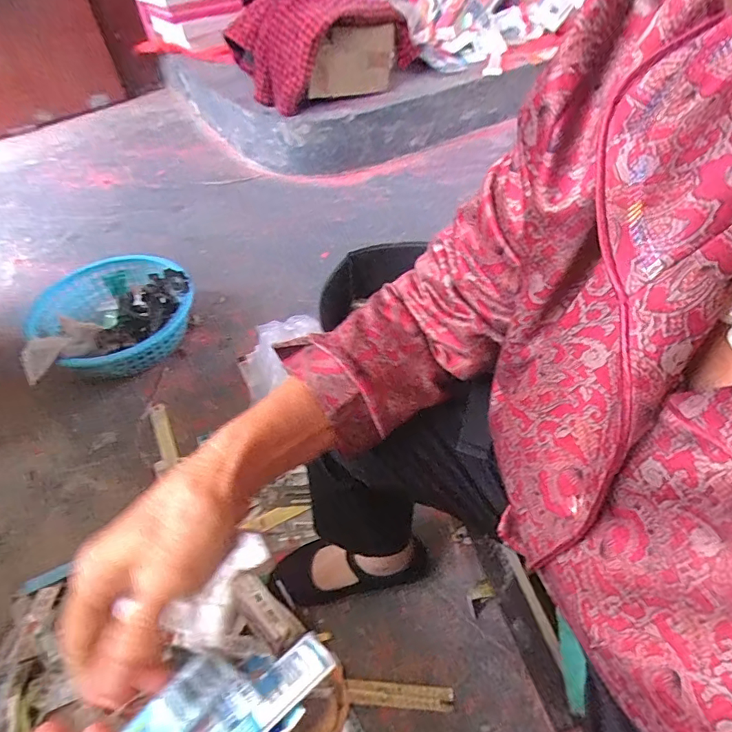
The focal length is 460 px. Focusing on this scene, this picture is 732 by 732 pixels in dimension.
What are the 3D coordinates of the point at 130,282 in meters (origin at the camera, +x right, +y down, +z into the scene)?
(-0.548, -0.194, 1.073)

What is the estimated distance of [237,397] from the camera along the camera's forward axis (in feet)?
3.10

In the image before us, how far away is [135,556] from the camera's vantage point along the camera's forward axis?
0.750 ft

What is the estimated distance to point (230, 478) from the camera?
0.822ft

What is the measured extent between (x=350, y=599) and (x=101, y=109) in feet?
7.38

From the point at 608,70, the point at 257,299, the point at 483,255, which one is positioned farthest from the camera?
the point at 257,299

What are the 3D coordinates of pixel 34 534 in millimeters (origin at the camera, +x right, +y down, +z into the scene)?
(-551, 281, 767)

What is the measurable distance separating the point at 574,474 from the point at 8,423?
1.04 m

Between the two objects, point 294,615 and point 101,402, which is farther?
point 101,402

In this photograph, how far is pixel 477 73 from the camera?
165.4 cm

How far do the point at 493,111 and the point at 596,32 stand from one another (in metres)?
1.69

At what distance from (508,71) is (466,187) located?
566 mm

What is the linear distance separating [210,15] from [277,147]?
874mm

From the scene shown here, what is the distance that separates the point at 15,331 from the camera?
3.630 feet

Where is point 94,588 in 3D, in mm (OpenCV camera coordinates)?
(-134, 110, 228)

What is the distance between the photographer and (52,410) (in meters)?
0.90

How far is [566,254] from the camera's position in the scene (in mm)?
206

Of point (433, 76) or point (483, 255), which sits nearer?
point (483, 255)

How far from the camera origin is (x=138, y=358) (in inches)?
36.09

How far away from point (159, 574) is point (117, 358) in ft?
2.54

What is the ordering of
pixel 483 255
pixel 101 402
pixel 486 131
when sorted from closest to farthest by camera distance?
pixel 483 255
pixel 101 402
pixel 486 131

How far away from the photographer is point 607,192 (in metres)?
0.17
